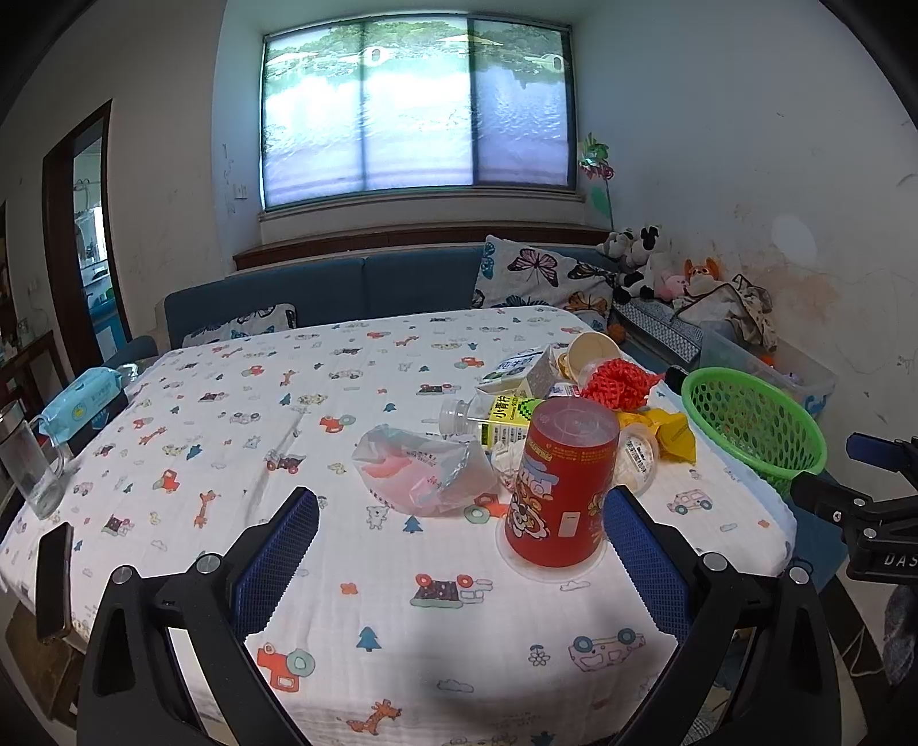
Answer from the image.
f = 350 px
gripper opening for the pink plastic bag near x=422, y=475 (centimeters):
6.7
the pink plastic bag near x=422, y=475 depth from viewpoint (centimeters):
28.7
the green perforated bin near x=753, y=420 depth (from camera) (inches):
18.5
